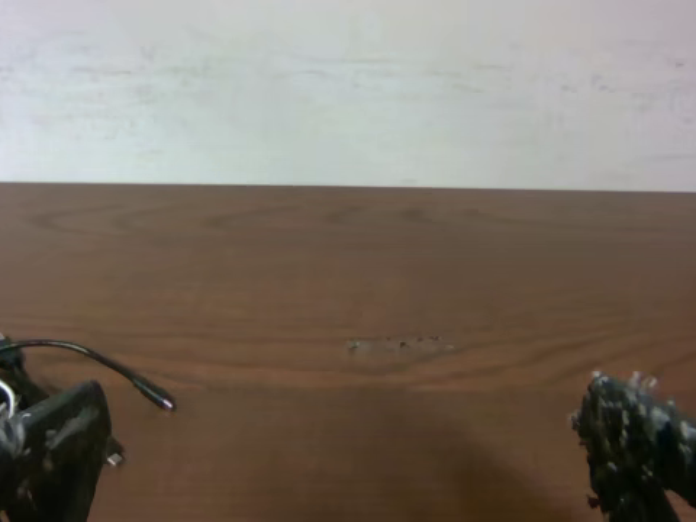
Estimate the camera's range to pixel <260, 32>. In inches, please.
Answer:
20.0 in
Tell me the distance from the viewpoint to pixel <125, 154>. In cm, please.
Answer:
57.8 cm
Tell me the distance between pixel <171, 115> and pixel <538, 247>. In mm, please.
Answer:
442 mm
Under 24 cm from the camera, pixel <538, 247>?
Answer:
nope
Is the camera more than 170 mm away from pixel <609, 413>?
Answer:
nope
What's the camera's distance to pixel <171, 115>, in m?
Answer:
0.553 m
